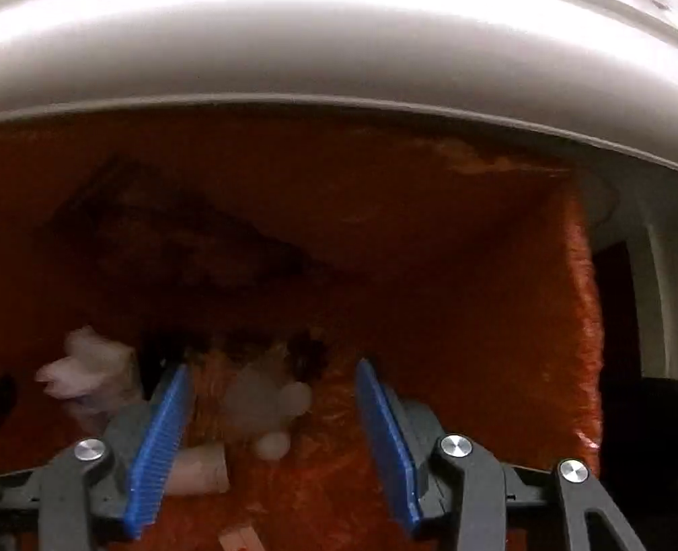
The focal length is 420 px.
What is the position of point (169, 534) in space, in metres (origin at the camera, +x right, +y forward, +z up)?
(-0.152, 0.317, -0.253)

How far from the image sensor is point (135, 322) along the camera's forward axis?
363 millimetres

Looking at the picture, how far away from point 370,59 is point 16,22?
0.122 metres

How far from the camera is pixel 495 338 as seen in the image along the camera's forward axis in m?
0.176

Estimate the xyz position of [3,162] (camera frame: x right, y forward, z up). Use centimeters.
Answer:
(-16.7, 15.2, 5.8)

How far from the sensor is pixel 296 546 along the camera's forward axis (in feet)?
1.056

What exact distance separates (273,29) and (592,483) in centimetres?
13.0

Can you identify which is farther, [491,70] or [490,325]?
[490,325]

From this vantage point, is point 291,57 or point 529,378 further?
point 529,378

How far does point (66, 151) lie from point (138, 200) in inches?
1.84

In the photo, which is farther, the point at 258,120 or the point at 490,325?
the point at 490,325

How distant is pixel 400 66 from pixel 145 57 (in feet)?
0.230

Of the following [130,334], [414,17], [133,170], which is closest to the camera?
[414,17]

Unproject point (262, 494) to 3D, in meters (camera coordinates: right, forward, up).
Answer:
(-0.064, 0.341, -0.205)

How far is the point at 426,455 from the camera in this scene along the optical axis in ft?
0.266

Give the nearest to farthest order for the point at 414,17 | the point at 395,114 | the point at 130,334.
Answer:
the point at 414,17, the point at 395,114, the point at 130,334

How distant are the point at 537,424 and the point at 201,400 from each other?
320mm

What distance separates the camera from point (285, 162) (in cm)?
15.5

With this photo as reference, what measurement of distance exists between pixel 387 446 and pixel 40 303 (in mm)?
306

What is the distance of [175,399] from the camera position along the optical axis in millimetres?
98

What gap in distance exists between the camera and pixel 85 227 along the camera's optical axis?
21.3cm

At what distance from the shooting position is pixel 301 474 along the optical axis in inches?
13.82

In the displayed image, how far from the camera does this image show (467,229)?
183 millimetres
